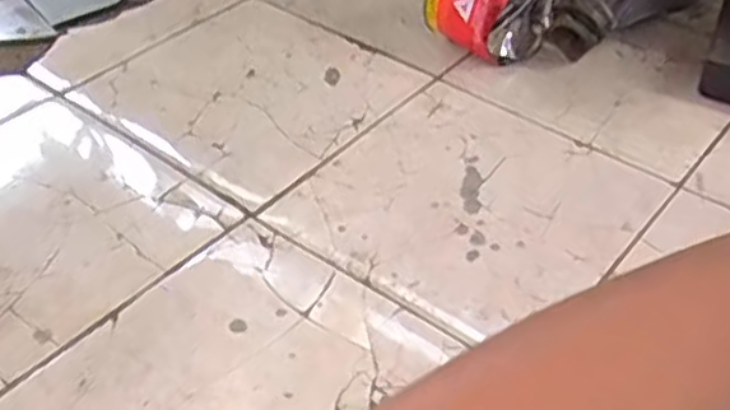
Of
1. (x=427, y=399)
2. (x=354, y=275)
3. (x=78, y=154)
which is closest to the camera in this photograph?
(x=427, y=399)

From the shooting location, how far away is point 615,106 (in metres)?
1.24

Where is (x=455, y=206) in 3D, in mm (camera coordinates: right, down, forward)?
(118, 3, 1087)

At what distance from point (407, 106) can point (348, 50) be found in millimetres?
176

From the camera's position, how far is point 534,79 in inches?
50.38

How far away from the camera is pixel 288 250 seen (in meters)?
1.03

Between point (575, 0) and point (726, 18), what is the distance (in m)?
0.25

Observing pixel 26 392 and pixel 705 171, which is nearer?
pixel 26 392

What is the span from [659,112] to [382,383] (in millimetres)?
635

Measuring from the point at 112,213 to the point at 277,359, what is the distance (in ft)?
1.07

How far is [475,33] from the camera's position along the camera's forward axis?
4.188ft

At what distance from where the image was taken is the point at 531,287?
991 millimetres

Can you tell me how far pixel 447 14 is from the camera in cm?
128.5

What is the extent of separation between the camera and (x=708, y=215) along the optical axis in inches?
43.00

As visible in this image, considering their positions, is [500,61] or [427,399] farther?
[500,61]

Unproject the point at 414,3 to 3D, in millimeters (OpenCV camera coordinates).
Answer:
(87, -351, 1458)

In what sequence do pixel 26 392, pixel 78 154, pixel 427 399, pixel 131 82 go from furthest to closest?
pixel 131 82
pixel 78 154
pixel 26 392
pixel 427 399

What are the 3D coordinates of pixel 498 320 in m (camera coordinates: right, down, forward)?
(0.155, 0.133, 0.958)

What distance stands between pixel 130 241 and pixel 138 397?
240 millimetres

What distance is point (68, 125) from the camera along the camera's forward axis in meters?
1.19

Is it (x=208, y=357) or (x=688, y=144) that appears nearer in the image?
(x=208, y=357)

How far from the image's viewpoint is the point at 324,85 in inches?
50.38

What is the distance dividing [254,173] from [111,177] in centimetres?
18.7
